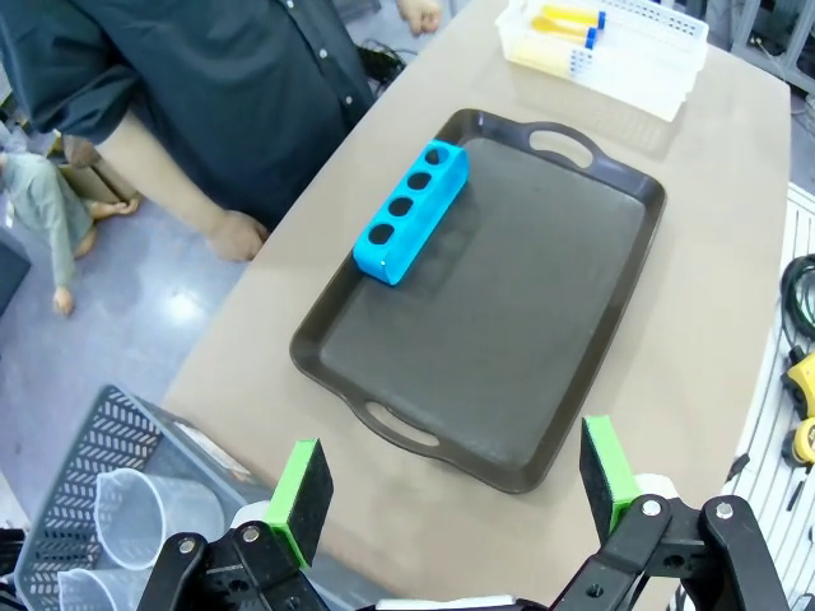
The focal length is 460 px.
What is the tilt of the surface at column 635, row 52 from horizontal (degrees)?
4 degrees
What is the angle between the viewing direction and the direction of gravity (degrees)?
24 degrees
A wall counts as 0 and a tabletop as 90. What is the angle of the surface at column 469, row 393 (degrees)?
89 degrees
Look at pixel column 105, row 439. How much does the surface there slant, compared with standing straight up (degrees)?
3 degrees
